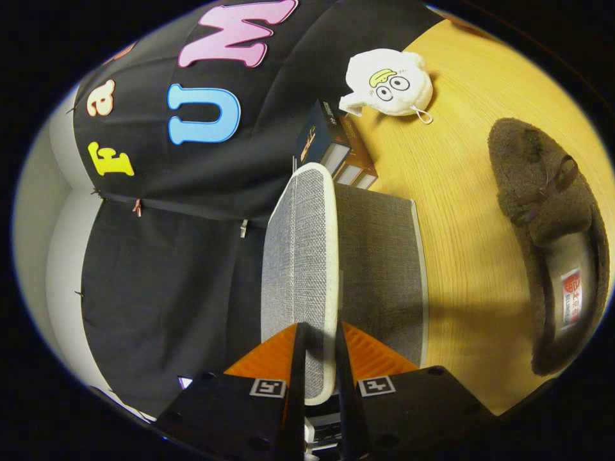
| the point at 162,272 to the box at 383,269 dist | 44.6in |
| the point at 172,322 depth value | 31.7in |
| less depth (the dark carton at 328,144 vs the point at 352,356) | the point at 352,356 |
